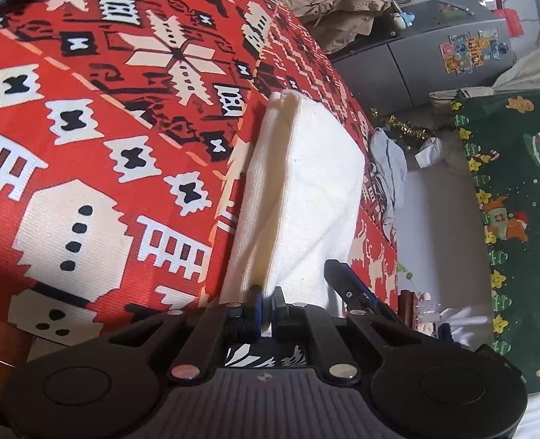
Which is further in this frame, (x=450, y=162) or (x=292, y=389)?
(x=450, y=162)

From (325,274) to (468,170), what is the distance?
1339 mm

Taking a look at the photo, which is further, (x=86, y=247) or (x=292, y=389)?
(x=86, y=247)

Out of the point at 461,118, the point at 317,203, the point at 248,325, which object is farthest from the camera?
the point at 461,118

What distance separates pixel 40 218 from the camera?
9.0 cm

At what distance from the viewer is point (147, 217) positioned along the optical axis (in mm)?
141

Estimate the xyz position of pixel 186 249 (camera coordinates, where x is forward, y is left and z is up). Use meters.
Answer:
(0.159, 0.052, -0.018)

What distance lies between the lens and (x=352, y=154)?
26.0 cm

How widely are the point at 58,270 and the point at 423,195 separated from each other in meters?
1.523

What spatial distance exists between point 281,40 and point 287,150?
0.263m

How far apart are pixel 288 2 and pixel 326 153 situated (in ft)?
2.618

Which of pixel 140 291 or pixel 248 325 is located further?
pixel 140 291

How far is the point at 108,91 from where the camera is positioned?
12.6 cm

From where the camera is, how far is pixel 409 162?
4.646ft

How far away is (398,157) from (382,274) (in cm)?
29.9

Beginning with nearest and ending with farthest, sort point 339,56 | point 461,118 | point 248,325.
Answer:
1. point 248,325
2. point 461,118
3. point 339,56

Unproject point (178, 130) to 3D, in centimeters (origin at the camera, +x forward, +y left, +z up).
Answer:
(16.8, 6.2, 6.1)

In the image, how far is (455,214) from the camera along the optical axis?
3.655 feet

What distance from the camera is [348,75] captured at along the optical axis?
4.613 feet

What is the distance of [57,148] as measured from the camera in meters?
0.100

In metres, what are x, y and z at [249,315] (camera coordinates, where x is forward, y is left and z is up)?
(0.109, 0.009, -0.041)

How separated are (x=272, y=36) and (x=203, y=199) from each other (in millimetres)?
285

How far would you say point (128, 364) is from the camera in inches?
2.16
